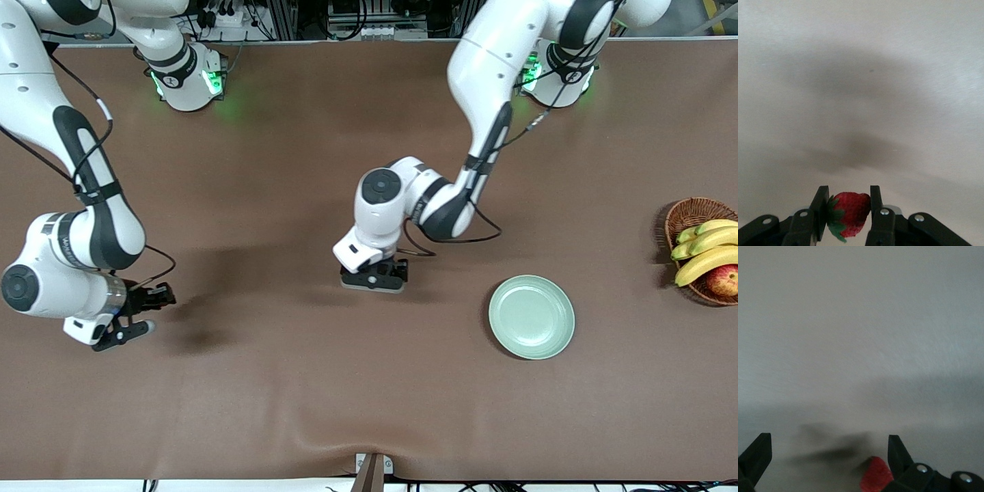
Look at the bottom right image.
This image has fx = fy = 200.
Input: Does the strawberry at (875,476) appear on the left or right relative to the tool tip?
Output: right
